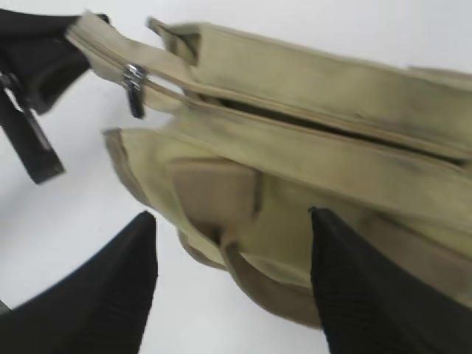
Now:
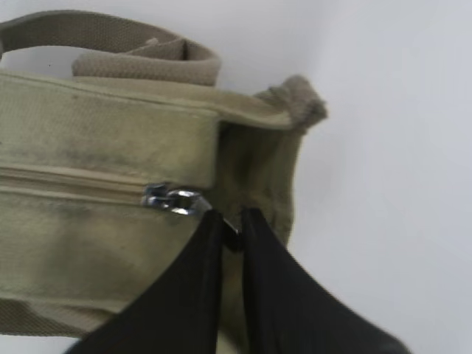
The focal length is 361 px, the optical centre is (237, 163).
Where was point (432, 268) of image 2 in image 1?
out of view
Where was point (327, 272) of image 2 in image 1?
out of view
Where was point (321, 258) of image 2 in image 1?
out of view
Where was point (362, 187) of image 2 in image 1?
out of view
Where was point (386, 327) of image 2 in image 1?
out of view
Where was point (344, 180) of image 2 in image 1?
out of view
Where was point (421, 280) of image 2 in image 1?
out of view
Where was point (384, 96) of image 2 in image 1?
out of view
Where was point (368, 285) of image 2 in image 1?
out of view
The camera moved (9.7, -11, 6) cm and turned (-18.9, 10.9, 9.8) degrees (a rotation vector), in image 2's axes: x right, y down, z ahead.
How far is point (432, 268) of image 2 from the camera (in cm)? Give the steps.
Match in image 1: out of view, so can't triangulate
Depth ~ 30.9 cm
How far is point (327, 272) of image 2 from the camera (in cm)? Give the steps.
Match in image 1: out of view, so can't triangulate
Depth ~ 30.8 cm
